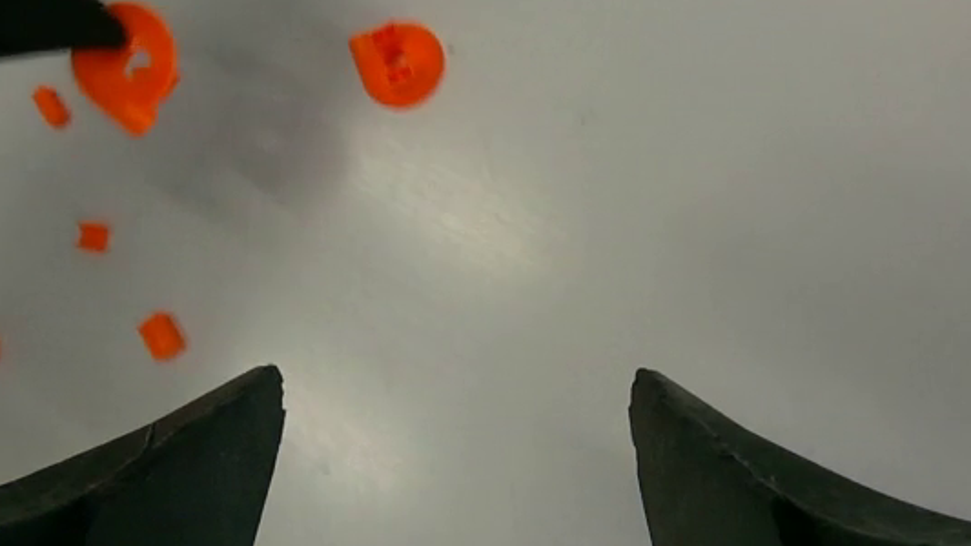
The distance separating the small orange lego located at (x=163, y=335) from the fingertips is 30.9 centimetres.
